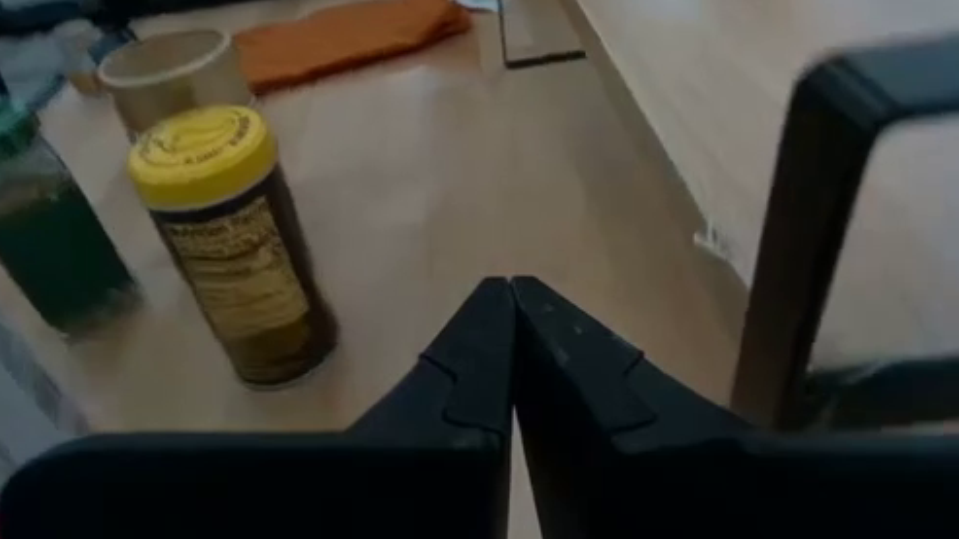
Prompt: Quick one: lateral offset from the jaws to the yellow-lidded jar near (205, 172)? Reply in plain English.
Response: Looks like 3.6 inches to the left.

Prompt: Forward distance along the tool axis, fingertips to the yellow-lidded jar? Reply in plain English.
Response: I'd say 3.8 inches.

